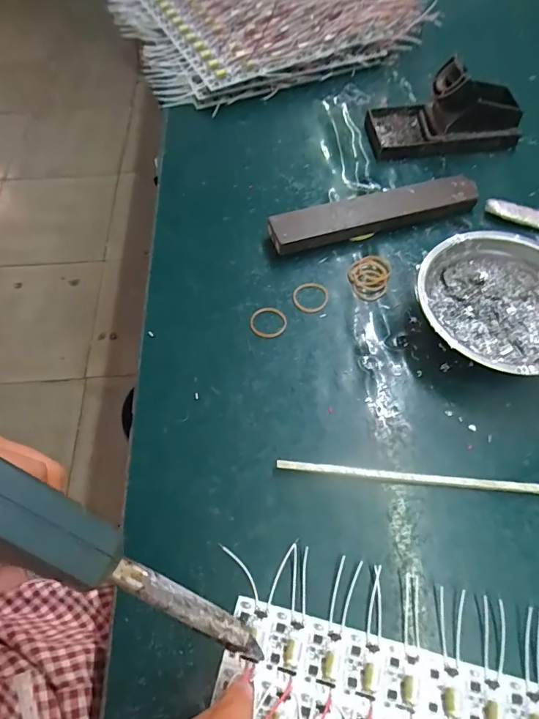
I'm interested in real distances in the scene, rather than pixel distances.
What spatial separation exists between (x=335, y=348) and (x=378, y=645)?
20.0 centimetres

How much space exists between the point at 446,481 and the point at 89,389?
1.05 metres

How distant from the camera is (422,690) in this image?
0.24 metres

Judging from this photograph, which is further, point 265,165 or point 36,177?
point 36,177

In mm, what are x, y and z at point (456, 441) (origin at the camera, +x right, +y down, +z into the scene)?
(133, 58, 309)

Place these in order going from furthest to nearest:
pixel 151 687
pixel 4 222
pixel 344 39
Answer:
1. pixel 4 222
2. pixel 344 39
3. pixel 151 687

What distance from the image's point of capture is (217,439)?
0.32 meters

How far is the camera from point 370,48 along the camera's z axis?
50.8 centimetres

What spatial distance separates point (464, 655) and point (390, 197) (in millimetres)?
353

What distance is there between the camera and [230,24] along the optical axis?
498mm

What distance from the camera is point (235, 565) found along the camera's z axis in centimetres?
27.5

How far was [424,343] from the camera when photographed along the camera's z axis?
1.145ft

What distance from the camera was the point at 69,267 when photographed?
142.0 cm

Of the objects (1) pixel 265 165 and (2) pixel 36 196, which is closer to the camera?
(1) pixel 265 165

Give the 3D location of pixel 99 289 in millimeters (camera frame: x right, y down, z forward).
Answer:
(-550, -226, 1405)

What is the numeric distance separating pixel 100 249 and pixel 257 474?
4.401 feet

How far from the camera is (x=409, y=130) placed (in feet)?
1.52

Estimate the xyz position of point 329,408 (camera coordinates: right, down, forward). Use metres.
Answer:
(0.044, 0.036, 0.324)

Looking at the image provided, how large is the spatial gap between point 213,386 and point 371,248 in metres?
0.19

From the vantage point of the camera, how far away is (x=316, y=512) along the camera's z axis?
28.8 cm

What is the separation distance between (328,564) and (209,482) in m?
0.09

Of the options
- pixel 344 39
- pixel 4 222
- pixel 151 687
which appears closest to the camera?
pixel 151 687

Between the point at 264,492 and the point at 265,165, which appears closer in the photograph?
the point at 264,492
